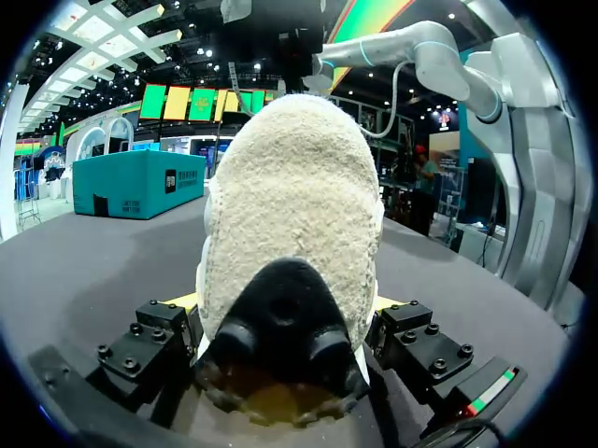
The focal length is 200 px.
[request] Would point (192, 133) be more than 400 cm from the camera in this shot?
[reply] yes
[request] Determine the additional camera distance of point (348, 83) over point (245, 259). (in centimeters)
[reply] I'd say 457 cm.
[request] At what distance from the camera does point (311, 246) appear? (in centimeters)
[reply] Looks like 7 cm.
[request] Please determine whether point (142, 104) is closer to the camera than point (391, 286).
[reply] no
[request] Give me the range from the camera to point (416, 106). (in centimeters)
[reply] I'd estimate 421 cm.
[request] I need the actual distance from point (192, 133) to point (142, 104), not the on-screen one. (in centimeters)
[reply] Straight line: 234 cm.
